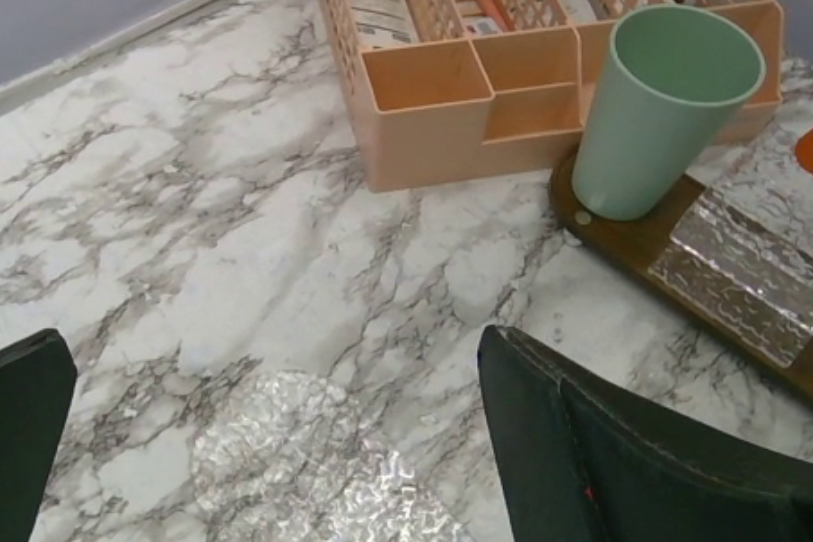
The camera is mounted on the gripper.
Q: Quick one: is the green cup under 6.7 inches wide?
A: Yes.
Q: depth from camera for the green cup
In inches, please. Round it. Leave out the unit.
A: 18
